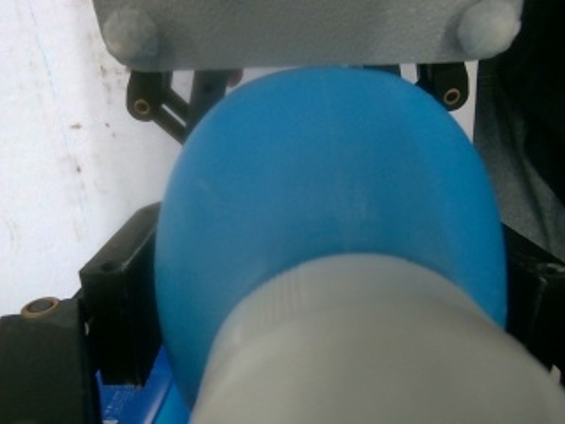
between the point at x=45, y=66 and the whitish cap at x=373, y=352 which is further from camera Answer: The point at x=45, y=66.
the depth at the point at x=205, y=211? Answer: 8.1 centimeters.
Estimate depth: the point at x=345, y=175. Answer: 7.8 centimeters.
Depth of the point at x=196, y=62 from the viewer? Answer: 8.4 centimeters.
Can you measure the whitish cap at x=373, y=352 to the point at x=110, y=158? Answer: 27.5 centimeters.
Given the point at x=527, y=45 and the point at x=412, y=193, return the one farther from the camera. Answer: The point at x=527, y=45.
